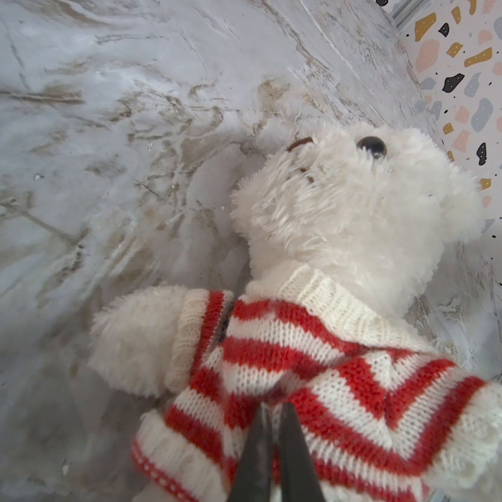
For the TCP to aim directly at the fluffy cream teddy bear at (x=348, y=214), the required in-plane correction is 35 mm to the right and 47 mm up.
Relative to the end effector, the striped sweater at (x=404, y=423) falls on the right.
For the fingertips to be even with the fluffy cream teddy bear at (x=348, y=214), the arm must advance 62 mm.
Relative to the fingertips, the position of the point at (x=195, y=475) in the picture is lower.
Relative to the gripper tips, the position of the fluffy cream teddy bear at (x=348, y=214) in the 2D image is higher.
